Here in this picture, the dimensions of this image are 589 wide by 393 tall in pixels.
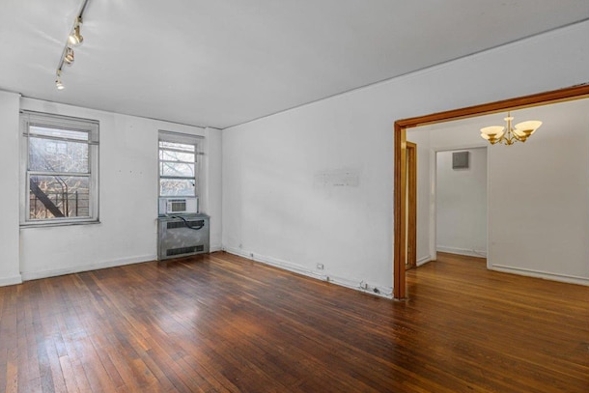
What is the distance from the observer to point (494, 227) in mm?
4737

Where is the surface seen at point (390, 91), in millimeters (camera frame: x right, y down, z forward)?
(1165, -1277, 3423)

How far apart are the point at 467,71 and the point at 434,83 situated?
33 cm

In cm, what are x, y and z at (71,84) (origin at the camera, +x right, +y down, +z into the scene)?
(-286, -143, 356)

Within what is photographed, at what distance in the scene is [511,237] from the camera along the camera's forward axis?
15.1ft

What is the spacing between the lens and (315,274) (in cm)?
424

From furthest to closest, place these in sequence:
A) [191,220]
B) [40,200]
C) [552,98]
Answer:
[191,220] > [40,200] > [552,98]

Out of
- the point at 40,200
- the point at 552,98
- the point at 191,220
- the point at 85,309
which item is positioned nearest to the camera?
the point at 552,98

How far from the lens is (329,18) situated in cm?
222

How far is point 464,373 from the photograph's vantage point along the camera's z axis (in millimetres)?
1998

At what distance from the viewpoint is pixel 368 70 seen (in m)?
3.18

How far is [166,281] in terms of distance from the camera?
4.07m

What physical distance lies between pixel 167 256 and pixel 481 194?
6431mm

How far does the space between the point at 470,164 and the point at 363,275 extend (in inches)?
159

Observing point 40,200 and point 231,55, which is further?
point 40,200

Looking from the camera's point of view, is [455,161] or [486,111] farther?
[455,161]

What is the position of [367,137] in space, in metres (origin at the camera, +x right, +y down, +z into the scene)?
(0.94, -0.76, 3.64)

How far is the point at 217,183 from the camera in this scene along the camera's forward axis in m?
6.18

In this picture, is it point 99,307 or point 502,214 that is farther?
point 502,214

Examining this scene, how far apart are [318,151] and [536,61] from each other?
8.30 ft

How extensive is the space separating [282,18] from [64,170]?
4.34 meters

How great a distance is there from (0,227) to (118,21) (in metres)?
3.59

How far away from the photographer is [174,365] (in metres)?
2.07
